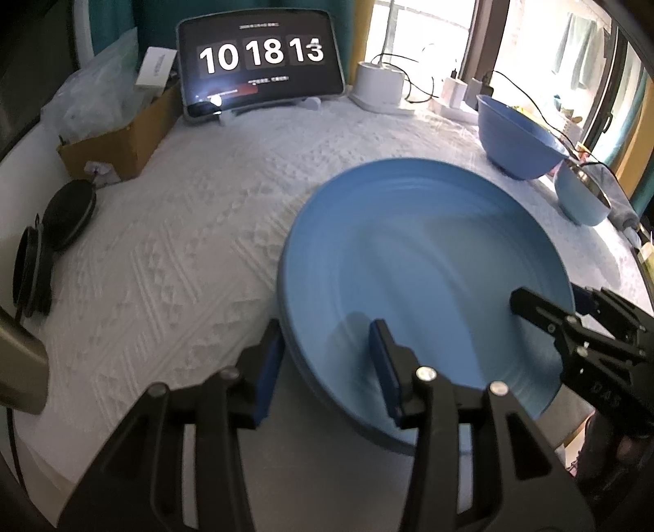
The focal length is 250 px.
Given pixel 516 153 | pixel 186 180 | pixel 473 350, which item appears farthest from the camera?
pixel 516 153

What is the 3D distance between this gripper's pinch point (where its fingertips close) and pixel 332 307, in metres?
0.014

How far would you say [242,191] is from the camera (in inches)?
7.88

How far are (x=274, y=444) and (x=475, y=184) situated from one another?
22.7cm

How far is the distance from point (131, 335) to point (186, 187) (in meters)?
0.142

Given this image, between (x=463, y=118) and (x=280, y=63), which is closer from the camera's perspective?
(x=280, y=63)

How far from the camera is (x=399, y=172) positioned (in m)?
0.176

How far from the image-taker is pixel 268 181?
0.210 m

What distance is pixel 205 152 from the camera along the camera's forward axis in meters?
0.236

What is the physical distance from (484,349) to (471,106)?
50.0 cm

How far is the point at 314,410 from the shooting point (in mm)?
112

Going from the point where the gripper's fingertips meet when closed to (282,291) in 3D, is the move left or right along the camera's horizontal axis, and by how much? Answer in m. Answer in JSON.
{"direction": "left", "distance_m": 0.019}

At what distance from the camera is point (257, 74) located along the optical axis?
0.271 m

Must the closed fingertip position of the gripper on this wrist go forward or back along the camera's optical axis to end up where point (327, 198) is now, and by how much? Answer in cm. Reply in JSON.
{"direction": "forward", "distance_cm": 2.2}

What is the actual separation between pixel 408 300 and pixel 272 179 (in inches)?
6.04

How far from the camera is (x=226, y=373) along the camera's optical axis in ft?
0.243

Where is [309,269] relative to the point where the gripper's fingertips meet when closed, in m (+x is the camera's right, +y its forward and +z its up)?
(-0.008, 0.001, 0.032)

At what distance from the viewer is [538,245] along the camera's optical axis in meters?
0.143

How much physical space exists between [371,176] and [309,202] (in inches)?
2.30

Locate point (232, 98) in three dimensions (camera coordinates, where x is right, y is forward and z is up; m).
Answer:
(-0.126, 0.273, 0.226)

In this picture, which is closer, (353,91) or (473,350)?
(473,350)

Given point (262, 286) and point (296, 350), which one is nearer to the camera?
point (296, 350)

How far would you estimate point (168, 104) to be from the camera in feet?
0.765

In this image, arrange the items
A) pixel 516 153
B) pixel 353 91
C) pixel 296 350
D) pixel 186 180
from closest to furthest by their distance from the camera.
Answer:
pixel 296 350 < pixel 186 180 < pixel 516 153 < pixel 353 91

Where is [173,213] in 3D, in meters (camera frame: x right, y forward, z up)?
(-0.128, 0.181, 0.043)

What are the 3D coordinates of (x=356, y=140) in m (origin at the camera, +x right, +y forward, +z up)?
(0.037, 0.268, 0.146)

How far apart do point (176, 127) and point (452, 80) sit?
18.45 inches
